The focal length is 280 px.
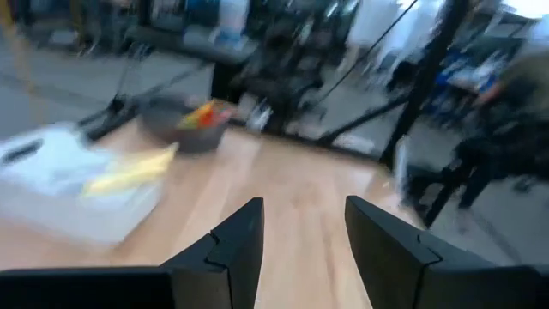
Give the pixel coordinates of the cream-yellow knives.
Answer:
[129, 172]

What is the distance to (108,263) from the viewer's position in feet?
1.134

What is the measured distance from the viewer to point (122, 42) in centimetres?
446.4

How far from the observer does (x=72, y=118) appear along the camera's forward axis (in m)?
2.386

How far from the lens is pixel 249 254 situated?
0.078 m

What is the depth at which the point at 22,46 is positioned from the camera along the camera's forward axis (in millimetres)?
3639

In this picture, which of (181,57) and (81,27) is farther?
(81,27)

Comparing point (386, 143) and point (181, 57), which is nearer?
point (386, 143)

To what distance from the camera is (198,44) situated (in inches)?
44.92

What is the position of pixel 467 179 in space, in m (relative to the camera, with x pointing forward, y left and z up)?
(0.867, -0.599, -0.070)

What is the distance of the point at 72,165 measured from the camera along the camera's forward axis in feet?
1.497

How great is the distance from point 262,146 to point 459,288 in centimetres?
72.5

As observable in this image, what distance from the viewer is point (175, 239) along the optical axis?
16.01 inches

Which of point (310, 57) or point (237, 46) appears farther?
point (237, 46)

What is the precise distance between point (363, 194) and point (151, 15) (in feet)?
3.437

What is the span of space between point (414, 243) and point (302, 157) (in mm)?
699

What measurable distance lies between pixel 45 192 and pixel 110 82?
3588 millimetres

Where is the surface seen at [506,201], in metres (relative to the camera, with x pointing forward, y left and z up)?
(3.120, -2.610, -0.497)
